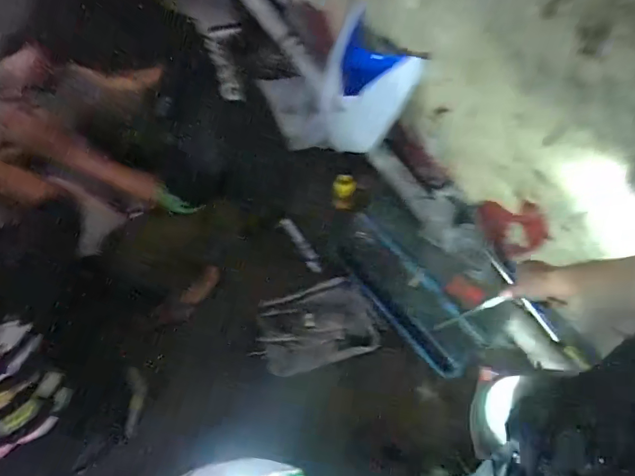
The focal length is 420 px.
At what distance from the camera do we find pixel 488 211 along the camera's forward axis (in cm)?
114.0

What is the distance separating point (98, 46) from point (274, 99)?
771 mm

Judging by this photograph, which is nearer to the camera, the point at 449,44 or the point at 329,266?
the point at 449,44

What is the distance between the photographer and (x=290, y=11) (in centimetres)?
153.2

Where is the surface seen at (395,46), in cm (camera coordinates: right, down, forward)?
(22.7, -55.3, 123.3)

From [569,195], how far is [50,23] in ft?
3.578

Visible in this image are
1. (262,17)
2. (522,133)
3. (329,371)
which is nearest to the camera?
(522,133)

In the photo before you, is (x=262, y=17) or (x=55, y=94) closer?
(x=55, y=94)

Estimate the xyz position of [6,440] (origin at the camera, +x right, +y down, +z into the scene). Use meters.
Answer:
(-0.555, 0.362, 0.750)

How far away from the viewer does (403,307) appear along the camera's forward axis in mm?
1218

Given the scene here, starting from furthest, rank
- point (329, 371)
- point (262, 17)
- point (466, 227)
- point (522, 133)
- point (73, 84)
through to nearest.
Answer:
point (262, 17)
point (329, 371)
point (466, 227)
point (522, 133)
point (73, 84)

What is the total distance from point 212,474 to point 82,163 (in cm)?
72.9

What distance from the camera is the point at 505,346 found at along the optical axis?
1216 millimetres

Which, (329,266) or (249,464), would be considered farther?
(329,266)

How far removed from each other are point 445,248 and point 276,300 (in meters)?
0.541

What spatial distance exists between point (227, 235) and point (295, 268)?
0.243m

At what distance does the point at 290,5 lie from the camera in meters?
1.481

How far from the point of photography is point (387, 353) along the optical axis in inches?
50.00

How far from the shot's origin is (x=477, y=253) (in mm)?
1163

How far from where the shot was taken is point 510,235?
1134mm

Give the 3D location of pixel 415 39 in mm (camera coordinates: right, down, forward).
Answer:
(268, -541, 1168)

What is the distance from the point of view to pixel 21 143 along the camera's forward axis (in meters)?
0.928

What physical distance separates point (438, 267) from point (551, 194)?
33.9 centimetres
